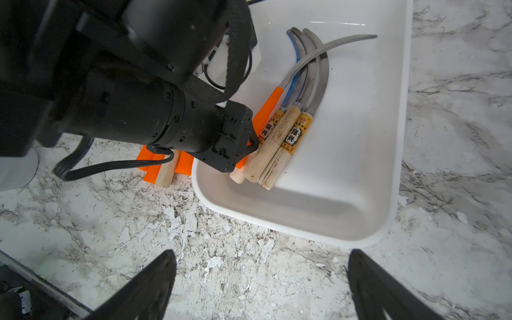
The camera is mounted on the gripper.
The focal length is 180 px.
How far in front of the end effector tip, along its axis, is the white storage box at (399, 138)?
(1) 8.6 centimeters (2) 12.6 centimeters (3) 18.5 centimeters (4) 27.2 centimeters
2
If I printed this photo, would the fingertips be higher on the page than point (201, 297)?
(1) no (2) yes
2
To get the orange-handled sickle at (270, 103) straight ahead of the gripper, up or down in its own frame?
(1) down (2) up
2
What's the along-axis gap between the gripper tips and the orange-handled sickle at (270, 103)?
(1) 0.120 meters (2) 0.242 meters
2
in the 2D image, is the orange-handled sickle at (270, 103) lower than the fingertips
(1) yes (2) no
2
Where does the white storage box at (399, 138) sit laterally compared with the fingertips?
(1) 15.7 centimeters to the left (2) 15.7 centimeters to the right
2
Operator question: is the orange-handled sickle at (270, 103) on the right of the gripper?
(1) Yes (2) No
1
